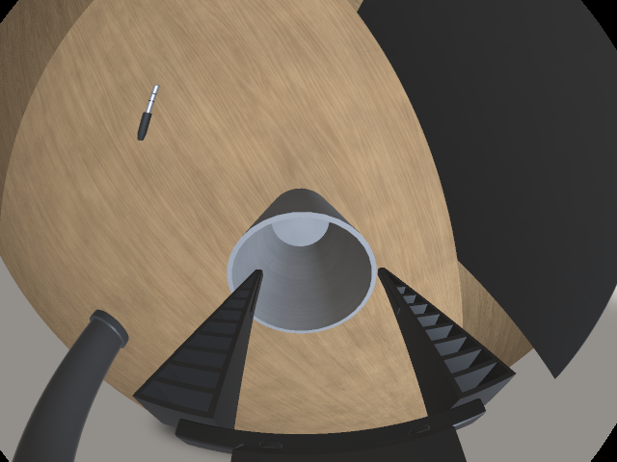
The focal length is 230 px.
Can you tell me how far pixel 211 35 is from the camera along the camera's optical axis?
144 millimetres

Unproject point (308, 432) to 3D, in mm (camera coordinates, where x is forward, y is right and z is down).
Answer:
(516, 9, 627)

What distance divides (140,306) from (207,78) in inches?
12.78

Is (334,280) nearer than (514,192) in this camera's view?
Yes

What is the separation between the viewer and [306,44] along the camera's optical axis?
0.16 metres

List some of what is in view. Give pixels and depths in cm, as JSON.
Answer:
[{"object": "plug", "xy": [147, 115], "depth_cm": 16.3}, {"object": "cup", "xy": [304, 265], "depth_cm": 20.8}]

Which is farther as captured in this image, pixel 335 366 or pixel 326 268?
pixel 335 366

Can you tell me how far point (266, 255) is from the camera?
0.19 metres

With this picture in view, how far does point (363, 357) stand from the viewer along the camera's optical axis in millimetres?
330

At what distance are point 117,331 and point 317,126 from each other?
44.9 cm

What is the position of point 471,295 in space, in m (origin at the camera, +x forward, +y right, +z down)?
(1.476, 1.329, 0.514)

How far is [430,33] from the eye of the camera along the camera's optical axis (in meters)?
0.39

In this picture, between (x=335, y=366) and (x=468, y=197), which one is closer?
(x=335, y=366)

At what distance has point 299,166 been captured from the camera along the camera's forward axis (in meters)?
0.20

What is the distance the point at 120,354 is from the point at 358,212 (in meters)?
0.57

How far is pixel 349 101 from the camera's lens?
7.10 inches

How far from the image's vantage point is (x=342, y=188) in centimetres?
21.4

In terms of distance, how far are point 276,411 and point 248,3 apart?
70.8cm
